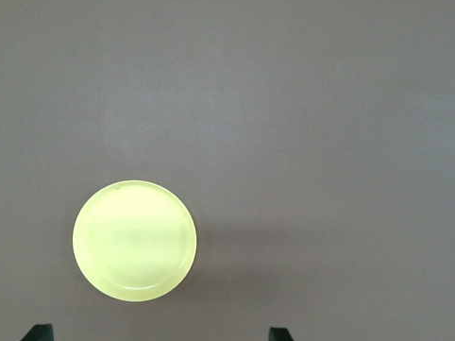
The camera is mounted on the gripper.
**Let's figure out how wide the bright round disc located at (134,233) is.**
It's about 18.5 centimeters across.

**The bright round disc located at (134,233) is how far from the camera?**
56.2 centimeters, roughly.

